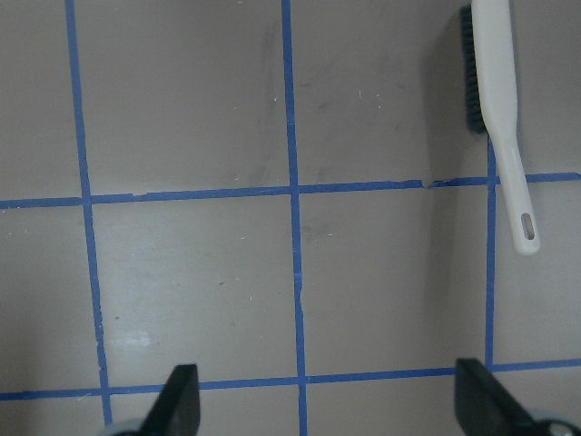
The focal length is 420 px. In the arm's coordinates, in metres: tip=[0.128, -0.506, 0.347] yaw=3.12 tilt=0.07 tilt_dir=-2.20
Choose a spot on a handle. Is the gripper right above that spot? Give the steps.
Handle: at (509, 163)
Where the gripper would land: (294, 253)
Error right in the picture: about 0.224 m
Error up in the picture: about 0.097 m
Picture right, in the arm's axes = (cos(yaw), sin(yaw)) = (cos(3.12), sin(3.12)) = (-1.000, 0.022)
Picture up, in the arm's axes = (-sin(yaw), cos(yaw)) = (-0.022, -1.000)
Move = error right * picture right + error up * picture up = 0.224 * (-1.000, 0.022) + 0.097 * (-0.022, -1.000) = (-0.226, -0.092) m
Goal = tip + move = (0.128, -0.506) + (-0.226, -0.092) = (-0.098, -0.598) m
Distance to move = sqrt((-0.226)^2 + (-0.092)^2) = 0.244 m
Lined up (within 0.02 m)? 0.244 >= 0.02, so no
